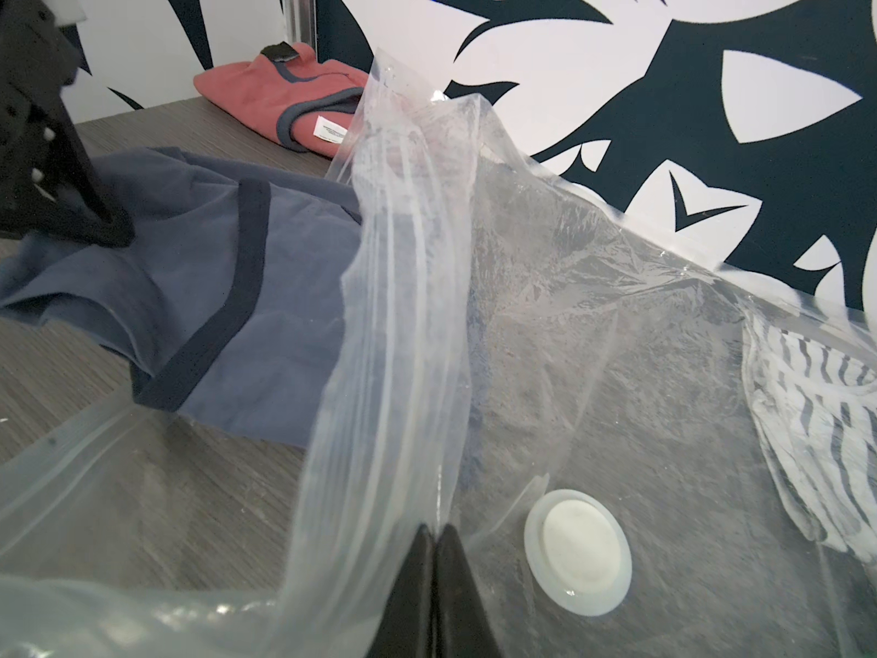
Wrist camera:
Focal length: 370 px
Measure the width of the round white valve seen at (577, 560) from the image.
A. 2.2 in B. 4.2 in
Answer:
A
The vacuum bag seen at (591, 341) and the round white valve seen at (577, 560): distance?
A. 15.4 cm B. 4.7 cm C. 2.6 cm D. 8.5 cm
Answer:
A
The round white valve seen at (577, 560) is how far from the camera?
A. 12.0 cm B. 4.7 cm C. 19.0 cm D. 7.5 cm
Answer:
C
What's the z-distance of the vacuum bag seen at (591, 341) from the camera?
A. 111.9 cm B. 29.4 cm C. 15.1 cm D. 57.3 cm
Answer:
B
